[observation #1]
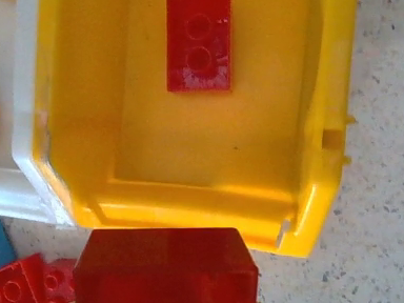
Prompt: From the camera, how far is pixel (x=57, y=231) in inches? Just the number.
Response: 10.0

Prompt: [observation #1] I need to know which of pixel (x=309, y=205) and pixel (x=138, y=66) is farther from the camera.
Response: pixel (x=138, y=66)

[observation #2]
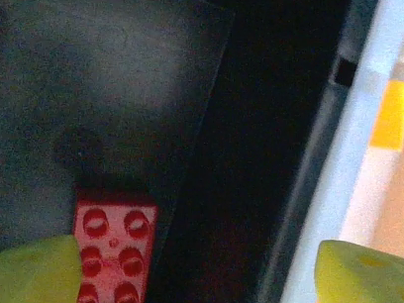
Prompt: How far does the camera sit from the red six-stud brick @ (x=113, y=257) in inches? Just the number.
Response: 6.1

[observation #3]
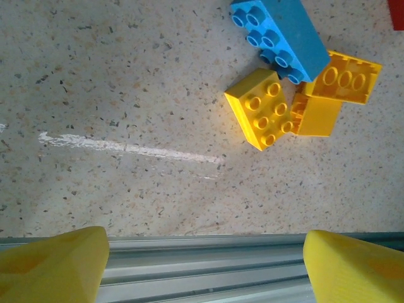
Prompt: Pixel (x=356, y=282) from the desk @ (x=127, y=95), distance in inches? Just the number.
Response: 5.4

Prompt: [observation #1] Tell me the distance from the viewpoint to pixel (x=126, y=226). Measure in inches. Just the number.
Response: 8.1

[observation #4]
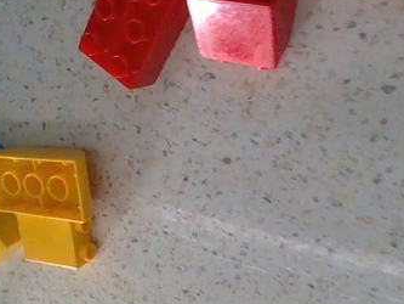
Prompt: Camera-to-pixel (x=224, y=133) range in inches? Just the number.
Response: 8.2

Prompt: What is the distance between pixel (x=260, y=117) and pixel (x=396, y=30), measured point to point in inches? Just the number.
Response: 2.3

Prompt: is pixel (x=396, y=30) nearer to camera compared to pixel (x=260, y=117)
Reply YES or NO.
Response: YES

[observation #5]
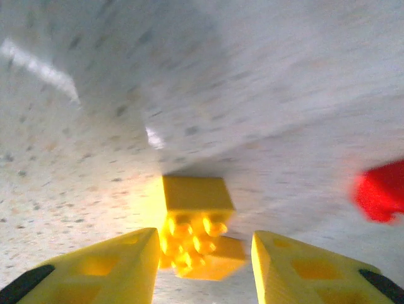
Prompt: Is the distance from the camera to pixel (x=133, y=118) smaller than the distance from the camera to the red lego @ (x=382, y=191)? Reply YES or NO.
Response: YES

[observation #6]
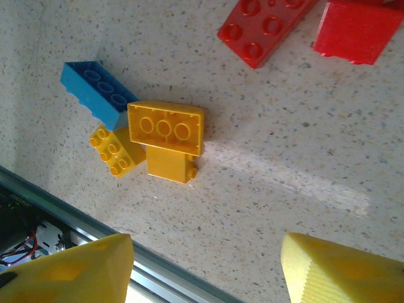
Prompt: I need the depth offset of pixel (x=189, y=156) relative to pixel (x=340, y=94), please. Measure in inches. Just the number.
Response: 1.9

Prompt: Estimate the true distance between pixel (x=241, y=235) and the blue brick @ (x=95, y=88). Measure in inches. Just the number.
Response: 6.9

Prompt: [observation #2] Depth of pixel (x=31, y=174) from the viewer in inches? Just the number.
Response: 6.2

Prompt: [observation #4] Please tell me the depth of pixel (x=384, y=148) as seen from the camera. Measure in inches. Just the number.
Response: 7.2

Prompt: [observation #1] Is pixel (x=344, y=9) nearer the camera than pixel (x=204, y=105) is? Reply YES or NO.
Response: YES

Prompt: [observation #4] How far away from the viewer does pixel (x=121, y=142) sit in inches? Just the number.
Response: 9.2

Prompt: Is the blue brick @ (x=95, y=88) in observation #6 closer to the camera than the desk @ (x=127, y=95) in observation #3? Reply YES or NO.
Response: NO

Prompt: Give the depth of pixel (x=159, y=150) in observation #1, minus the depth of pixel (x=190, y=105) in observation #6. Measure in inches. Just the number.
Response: 1.9

